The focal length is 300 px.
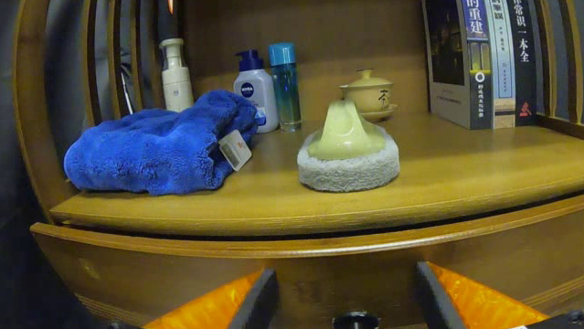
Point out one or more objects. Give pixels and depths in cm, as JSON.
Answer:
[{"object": "wooden countertop", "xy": [481, 174], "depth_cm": 18.7}, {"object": "lidded cream cup", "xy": [369, 94], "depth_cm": 40.2}, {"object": "blue folded towel", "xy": [161, 146], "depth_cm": 21.9}, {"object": "white pump bottle", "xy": [175, 76], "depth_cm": 42.0}, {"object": "white-and-blue bottle", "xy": [255, 91], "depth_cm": 42.7}]

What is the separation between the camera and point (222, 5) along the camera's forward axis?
461 mm

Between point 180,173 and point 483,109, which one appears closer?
point 180,173

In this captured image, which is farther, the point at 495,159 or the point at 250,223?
the point at 495,159

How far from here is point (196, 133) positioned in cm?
22.5

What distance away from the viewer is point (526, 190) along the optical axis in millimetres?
151

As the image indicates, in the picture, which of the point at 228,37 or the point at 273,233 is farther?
the point at 228,37

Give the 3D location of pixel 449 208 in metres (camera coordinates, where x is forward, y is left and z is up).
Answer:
(0.158, -0.092, -0.031)

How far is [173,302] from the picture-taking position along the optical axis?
0.540ft

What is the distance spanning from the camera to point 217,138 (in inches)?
10.03

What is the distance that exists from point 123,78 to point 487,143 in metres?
0.440

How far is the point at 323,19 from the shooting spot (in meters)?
0.451

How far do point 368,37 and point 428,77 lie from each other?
13.0 cm

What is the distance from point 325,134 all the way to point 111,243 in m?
0.171

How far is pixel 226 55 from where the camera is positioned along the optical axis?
1.619 feet

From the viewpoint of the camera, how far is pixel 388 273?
0.444 ft

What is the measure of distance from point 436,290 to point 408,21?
49.2cm

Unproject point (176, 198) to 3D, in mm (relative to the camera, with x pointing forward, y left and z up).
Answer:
(224, 92, -31)
